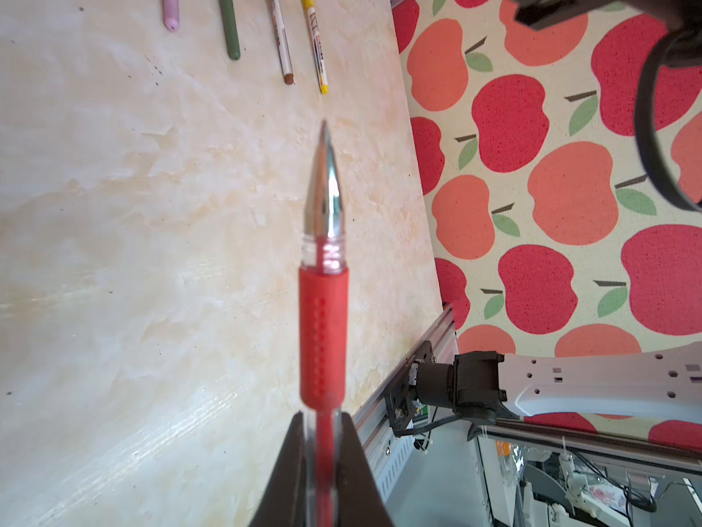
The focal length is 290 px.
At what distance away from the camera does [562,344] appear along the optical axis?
690 millimetres

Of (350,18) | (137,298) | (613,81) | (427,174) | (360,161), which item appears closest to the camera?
(137,298)

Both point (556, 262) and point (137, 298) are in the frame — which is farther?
point (556, 262)

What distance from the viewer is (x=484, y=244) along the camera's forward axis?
72.9cm

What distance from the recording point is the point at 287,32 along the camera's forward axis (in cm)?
34.4

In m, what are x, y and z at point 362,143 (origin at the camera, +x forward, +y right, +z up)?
(0.479, 0.016, 0.182)

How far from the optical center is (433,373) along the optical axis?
1.594 ft

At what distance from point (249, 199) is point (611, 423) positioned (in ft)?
2.720

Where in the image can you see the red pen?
(322,328)

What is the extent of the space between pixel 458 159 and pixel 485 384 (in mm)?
491

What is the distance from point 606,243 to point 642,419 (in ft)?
1.086

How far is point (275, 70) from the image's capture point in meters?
0.317

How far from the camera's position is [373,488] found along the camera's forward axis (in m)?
0.066

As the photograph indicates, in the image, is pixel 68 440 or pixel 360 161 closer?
pixel 68 440

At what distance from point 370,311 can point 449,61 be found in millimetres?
603

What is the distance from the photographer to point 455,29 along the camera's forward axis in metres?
0.688

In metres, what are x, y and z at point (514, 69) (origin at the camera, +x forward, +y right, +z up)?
(0.649, 0.338, 0.380)

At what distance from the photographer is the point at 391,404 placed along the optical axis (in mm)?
437
